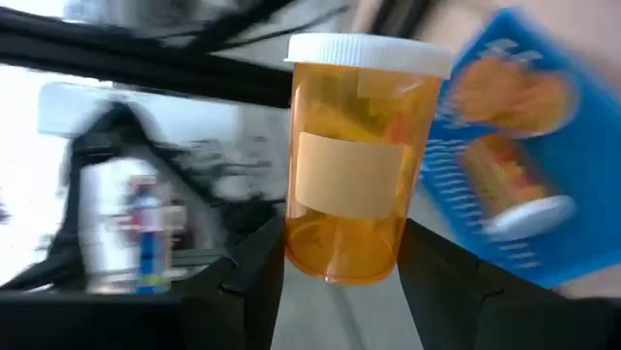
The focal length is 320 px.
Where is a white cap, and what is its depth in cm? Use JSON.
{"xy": [352, 50], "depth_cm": 7.0}
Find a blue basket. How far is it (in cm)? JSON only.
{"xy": [550, 258], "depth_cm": 19.0}
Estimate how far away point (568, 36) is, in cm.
21.5
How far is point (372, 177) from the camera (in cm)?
7.9
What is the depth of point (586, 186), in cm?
17.9
